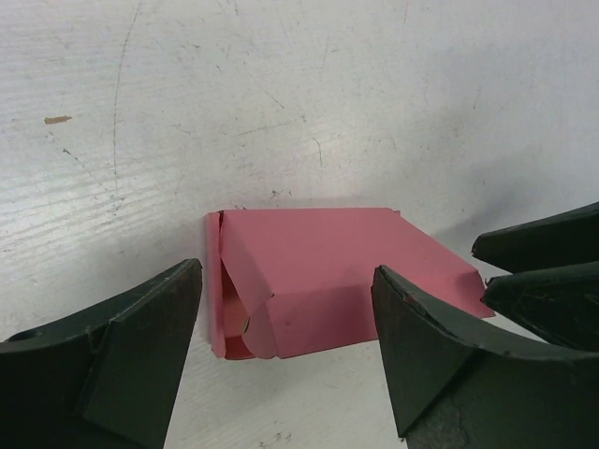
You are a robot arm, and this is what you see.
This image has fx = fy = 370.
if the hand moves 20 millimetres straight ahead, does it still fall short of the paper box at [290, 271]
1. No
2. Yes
1
